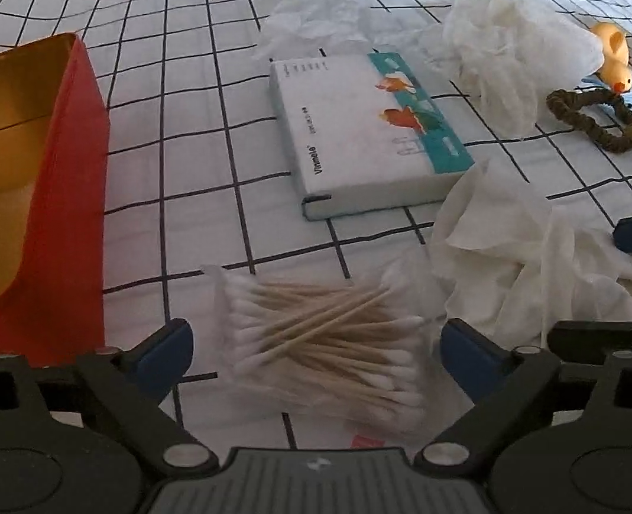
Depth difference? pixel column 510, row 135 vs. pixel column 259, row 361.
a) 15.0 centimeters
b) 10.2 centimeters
b) 10.2 centimeters
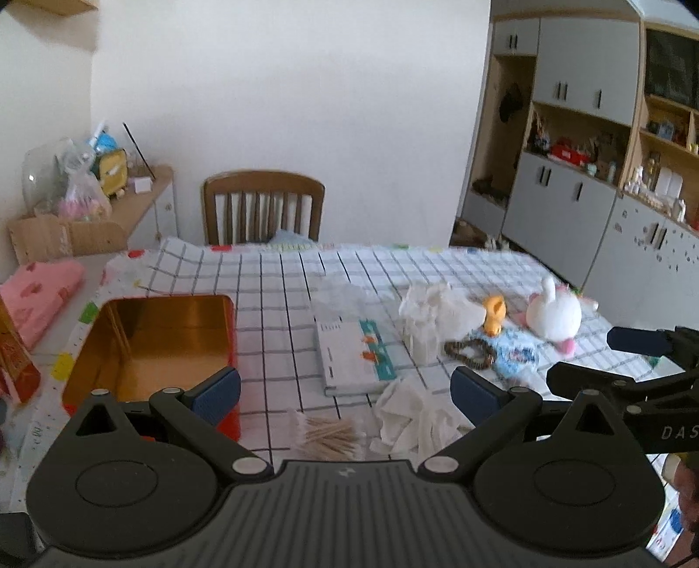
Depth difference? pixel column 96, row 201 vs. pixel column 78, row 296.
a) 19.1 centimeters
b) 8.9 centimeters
a) 19.1 centimeters
